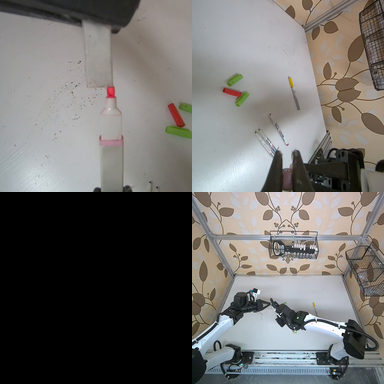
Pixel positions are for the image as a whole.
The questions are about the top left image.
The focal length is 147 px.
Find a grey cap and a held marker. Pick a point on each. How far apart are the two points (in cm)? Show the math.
Grey cap: pixel (98, 55), depth ≈ 6.9 cm
Held marker: pixel (111, 166), depth ≈ 8.1 cm
Gap in the image plane ≈ 5.3 cm
Depth gap = 8.1 - 6.9 = 1.2 cm
Total distance = √(gap in the image plane² + depth gap²) = √(5.3² + 1.2²) = 5.4 cm
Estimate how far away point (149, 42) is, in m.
0.312
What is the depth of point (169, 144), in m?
0.248
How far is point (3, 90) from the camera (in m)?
0.269
